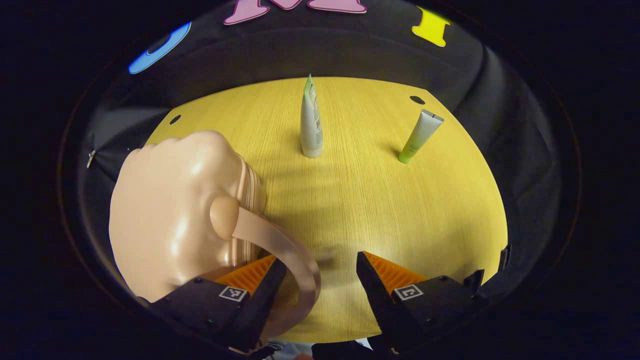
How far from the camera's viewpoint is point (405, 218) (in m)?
0.193

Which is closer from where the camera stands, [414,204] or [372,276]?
[372,276]

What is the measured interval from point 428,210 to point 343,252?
146 mm

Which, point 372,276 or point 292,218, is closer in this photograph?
point 372,276

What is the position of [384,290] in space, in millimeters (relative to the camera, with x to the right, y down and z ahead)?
(38, 71, 67)

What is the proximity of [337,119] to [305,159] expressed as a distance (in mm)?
115

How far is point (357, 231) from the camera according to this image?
0.186 m

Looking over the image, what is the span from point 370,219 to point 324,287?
114 mm

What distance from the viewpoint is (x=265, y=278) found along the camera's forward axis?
85 mm

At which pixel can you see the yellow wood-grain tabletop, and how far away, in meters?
(380,200), 0.206 meters

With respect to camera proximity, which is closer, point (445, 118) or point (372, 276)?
point (372, 276)

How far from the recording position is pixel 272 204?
201 millimetres

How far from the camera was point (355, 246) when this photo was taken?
17.8cm

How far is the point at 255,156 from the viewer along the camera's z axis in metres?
0.236

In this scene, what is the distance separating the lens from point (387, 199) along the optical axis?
20.7 centimetres

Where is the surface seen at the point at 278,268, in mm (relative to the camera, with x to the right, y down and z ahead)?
(-32, 78, 108)

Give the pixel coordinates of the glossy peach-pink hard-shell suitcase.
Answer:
(170,210)

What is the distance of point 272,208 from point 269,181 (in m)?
0.045

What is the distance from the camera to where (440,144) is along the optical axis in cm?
27.0
